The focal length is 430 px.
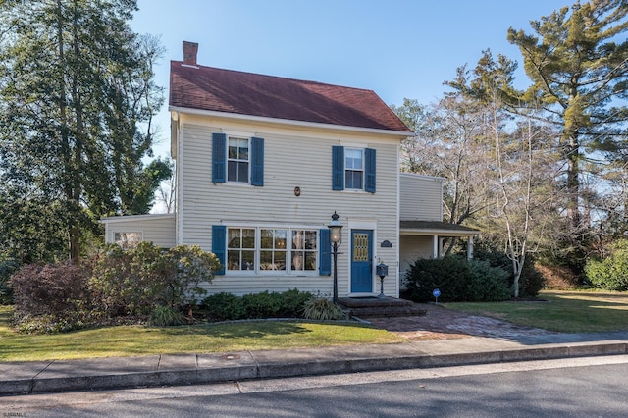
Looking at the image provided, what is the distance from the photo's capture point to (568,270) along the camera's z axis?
24812 millimetres

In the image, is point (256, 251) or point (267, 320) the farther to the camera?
point (256, 251)

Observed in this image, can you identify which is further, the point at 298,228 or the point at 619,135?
the point at 619,135

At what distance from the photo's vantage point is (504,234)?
20578 mm

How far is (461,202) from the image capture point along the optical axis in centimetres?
2303

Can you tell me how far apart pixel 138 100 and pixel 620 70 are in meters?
28.1

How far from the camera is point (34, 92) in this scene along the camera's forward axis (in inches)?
667

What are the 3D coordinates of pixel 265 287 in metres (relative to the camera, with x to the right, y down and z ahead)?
(-1.41, 2.29, 12.41)

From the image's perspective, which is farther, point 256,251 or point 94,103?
point 94,103

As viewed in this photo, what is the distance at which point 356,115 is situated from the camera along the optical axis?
14.2 metres

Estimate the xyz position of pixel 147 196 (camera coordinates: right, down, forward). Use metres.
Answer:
(-9.53, -0.70, 24.56)

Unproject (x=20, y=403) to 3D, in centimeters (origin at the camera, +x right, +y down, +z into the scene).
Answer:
(-344, 228, 501)

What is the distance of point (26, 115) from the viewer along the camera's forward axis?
16734mm

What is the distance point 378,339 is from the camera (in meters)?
8.22

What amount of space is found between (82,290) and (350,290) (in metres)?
7.32

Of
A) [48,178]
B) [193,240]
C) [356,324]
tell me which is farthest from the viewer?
[48,178]

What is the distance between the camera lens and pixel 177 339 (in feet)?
25.8

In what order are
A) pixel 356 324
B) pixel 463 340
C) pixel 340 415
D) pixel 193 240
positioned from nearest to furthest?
pixel 340 415 → pixel 463 340 → pixel 356 324 → pixel 193 240

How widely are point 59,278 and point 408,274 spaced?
1117cm

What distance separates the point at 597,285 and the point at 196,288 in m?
21.7

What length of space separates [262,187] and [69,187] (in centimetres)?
979

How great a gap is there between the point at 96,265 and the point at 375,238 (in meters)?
7.87

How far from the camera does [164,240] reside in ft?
44.1
